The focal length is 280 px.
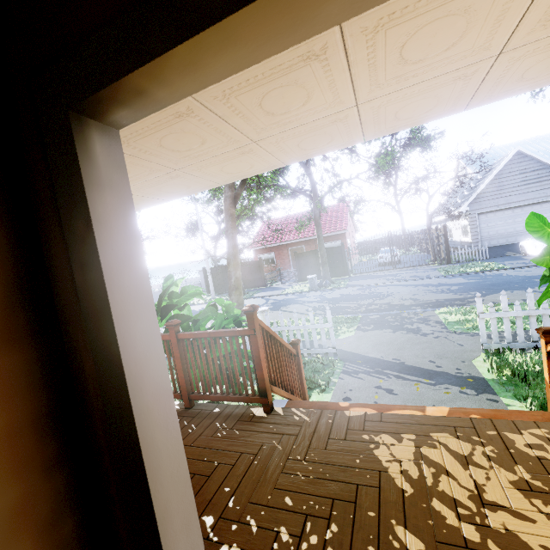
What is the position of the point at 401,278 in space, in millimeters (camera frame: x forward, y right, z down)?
(16469, 7591, 232)

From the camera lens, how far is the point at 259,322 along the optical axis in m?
3.01

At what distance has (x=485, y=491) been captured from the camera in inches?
66.5

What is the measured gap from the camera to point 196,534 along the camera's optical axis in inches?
36.5

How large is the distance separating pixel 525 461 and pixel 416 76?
2.84 m

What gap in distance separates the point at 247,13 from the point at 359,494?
95.4 inches

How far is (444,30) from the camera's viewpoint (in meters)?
1.65

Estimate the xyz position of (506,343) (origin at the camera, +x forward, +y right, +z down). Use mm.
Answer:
(4992, 4204, 1240)

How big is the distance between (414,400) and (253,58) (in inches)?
182

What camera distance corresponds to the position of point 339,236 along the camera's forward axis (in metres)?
26.3

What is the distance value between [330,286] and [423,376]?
13.4 metres

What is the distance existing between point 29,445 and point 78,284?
456mm

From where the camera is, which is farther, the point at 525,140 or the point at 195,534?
the point at 525,140

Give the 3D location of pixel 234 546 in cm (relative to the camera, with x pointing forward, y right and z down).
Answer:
(162, -24, 161)

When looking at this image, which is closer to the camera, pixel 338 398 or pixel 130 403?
pixel 130 403

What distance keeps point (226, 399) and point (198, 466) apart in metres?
0.82

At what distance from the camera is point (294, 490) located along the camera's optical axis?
6.36ft

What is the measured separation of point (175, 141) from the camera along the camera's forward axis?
245 cm

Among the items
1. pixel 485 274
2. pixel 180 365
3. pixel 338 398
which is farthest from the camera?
pixel 485 274

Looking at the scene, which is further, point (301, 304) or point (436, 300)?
point (301, 304)

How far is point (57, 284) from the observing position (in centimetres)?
85

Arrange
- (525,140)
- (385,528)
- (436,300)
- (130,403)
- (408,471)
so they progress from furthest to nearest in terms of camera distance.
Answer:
1. (525,140)
2. (436,300)
3. (408,471)
4. (385,528)
5. (130,403)

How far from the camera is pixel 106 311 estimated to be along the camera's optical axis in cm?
76
